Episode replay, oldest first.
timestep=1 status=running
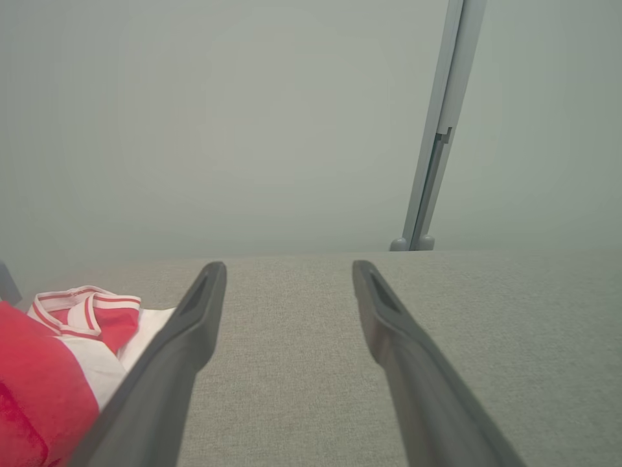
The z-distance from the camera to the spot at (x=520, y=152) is 72.7 cm.
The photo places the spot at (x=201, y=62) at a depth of 54.3 cm.
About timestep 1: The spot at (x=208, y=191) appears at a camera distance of 65.7 cm.
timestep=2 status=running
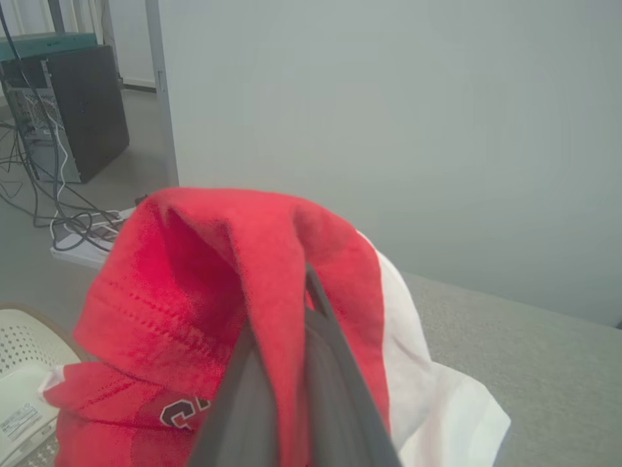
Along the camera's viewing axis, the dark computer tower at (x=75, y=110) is 107.5 cm out.
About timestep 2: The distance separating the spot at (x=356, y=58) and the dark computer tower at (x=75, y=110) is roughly 110.6 cm.
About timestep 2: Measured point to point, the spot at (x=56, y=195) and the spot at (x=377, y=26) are 116.1 cm apart.
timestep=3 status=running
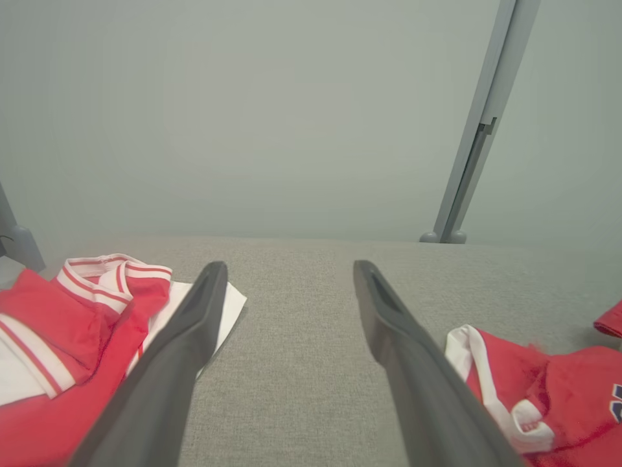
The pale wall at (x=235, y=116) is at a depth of 59.3 cm.
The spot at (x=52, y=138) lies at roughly 57.0 cm from the camera.
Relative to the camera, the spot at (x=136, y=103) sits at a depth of 55.9 cm.
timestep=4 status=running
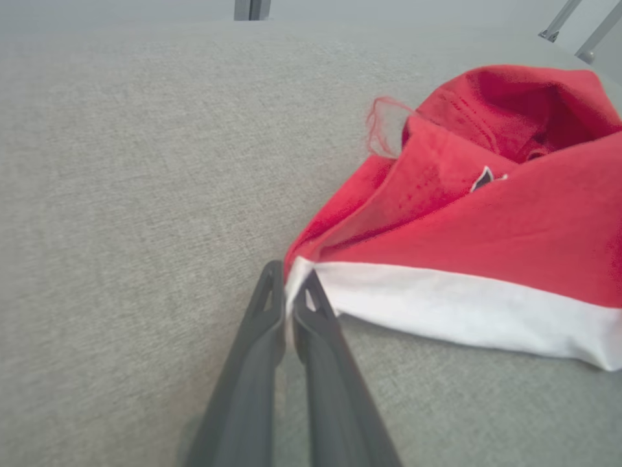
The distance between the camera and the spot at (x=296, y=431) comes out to 9.8 cm.
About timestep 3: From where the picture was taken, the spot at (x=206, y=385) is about 23.4 cm away.
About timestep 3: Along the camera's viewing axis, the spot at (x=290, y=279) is 35.1 cm out.
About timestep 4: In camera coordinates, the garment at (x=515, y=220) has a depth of 12.7 cm.
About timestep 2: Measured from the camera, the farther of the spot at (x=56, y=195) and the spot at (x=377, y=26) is the spot at (x=56, y=195).
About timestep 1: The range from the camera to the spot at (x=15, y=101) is 50.9 cm.
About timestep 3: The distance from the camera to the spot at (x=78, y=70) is 51.9 cm.
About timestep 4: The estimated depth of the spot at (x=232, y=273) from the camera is 11.8 cm.
